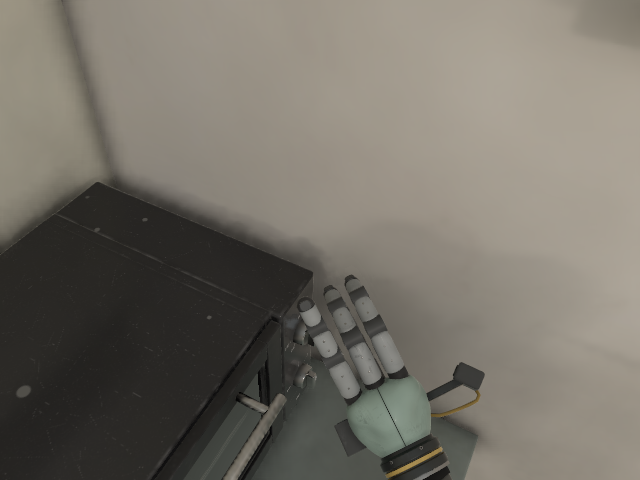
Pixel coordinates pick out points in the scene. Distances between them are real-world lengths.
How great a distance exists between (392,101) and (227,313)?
10.76 inches

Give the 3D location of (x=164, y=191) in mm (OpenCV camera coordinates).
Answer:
(-215, -67, 761)

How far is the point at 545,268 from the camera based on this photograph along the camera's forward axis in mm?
536

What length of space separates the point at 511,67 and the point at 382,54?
0.108 meters

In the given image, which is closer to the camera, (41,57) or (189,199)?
(41,57)

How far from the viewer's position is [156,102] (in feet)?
2.137

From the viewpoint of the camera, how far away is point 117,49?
0.626 m

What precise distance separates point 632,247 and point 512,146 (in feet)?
0.451

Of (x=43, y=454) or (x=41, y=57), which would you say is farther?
(x=41, y=57)

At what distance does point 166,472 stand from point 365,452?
351mm

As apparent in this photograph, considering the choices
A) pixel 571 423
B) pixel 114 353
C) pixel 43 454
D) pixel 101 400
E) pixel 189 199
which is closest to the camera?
pixel 43 454

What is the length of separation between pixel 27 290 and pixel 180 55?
0.301 m

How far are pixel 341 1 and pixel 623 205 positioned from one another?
290 millimetres

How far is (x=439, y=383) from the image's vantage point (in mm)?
740

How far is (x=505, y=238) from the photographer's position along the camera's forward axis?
53.6 cm

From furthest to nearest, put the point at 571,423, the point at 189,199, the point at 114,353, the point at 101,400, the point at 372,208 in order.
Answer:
the point at 189,199, the point at 571,423, the point at 372,208, the point at 114,353, the point at 101,400

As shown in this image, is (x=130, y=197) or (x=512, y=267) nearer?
(x=512, y=267)

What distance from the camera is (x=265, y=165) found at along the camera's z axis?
63.1cm

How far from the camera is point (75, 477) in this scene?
45.7cm

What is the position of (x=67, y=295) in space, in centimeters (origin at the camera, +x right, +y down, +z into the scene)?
(-27.1, 6.0, 59.0)

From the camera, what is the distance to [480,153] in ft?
1.606

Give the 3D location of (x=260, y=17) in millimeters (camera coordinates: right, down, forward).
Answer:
(-55, -206, 508)

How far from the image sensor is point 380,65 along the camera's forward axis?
0.481m
